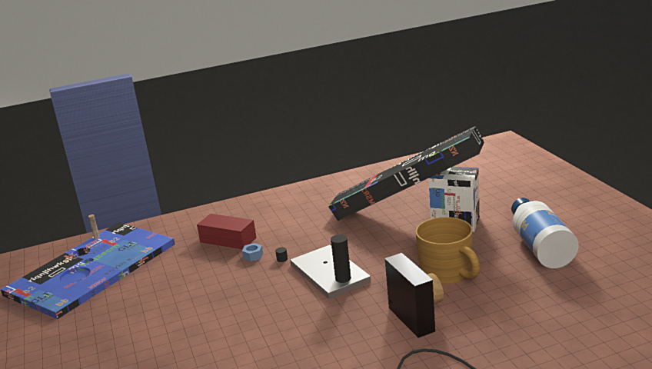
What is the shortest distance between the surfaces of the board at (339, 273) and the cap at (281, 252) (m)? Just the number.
0.016

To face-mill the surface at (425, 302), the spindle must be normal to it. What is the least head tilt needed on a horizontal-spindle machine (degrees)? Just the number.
0

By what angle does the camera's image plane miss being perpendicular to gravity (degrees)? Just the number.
65

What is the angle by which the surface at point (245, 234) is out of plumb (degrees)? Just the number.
0

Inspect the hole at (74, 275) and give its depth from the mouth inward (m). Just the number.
0.005

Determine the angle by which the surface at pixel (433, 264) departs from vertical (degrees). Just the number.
3

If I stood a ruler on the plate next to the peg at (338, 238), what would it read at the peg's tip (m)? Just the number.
0.060

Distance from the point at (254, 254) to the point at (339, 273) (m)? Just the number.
0.153

